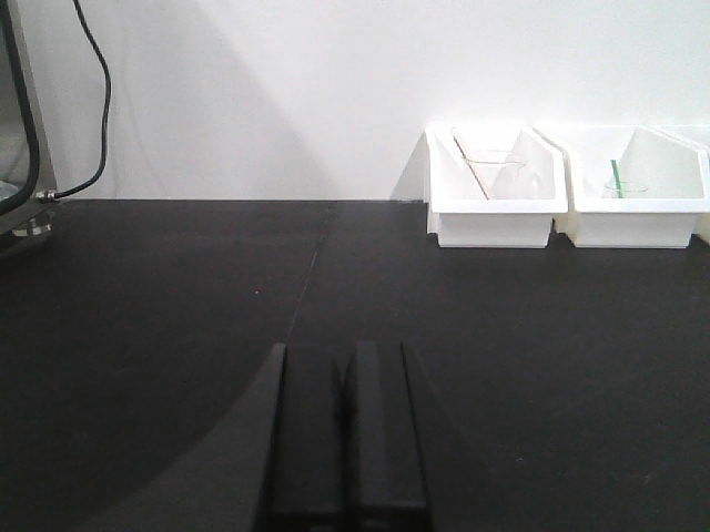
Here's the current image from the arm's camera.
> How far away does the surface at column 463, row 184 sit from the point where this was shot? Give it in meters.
0.707
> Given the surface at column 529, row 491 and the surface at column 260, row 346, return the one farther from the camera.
surface at column 260, row 346
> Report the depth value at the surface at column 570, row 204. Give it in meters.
0.654
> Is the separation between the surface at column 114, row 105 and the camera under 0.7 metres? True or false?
False.
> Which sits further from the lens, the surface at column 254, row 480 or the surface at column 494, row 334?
surface at column 494, row 334
